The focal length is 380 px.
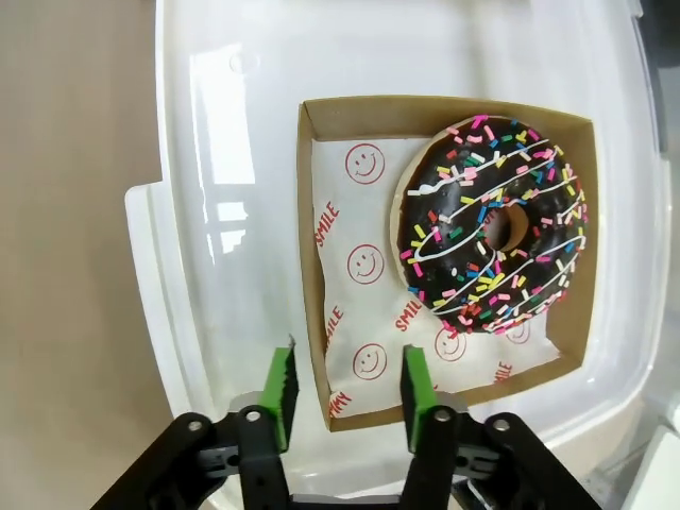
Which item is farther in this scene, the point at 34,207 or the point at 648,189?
the point at 648,189

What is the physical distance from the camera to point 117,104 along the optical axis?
0.143m

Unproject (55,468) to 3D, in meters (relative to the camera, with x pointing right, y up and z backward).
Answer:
(-0.176, -0.125, -0.166)

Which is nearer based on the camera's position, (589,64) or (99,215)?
(99,215)

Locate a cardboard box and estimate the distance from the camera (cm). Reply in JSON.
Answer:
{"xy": [308, 214], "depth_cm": 15.1}

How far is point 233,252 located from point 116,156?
71 mm

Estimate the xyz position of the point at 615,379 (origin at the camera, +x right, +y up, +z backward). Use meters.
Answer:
(0.199, -0.083, -0.220)

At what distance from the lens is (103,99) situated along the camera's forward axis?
0.464 ft

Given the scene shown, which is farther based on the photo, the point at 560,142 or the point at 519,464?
the point at 560,142

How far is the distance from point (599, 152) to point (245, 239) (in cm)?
20.3

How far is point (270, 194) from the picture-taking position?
0.156 m

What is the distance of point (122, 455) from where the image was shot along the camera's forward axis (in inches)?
6.80

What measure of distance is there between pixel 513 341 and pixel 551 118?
0.112 m

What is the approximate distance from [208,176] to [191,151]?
13mm

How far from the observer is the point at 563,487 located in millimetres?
68

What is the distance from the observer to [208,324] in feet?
0.518

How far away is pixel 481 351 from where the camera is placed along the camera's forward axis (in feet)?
0.585

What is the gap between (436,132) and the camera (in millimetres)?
160
